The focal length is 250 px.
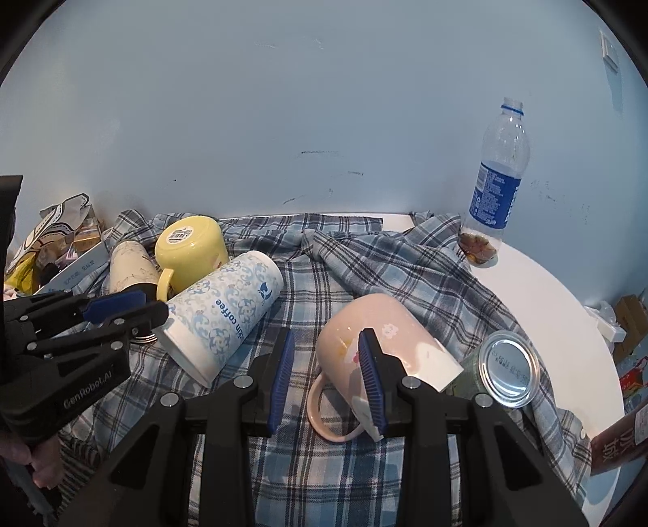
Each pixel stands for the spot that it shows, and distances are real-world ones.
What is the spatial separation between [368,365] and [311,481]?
0.447 ft

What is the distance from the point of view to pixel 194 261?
232 mm

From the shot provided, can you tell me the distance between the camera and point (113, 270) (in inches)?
9.24

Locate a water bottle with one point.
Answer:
(497, 183)

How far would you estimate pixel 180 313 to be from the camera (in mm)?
169

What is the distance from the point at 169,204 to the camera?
1.349ft

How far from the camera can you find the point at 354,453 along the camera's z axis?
160mm

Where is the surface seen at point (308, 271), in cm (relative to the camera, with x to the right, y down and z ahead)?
(-1.8, 0.1, 30.8)

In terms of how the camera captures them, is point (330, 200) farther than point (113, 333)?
Yes

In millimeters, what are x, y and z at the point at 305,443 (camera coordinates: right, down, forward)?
(-14, 143, 169)

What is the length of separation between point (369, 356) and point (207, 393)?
0.18m

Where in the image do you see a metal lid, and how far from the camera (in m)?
(508, 370), 0.133 m

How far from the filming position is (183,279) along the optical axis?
9.26 inches

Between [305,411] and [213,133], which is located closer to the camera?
[305,411]

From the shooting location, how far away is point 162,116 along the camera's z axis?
29.5cm

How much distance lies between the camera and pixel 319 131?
335 mm

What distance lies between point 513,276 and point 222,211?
512 millimetres

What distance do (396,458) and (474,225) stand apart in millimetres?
299

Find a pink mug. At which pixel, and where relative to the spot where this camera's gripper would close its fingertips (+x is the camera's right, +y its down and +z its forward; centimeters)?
(406, 340), offset (5.2, 0.8, 2.1)
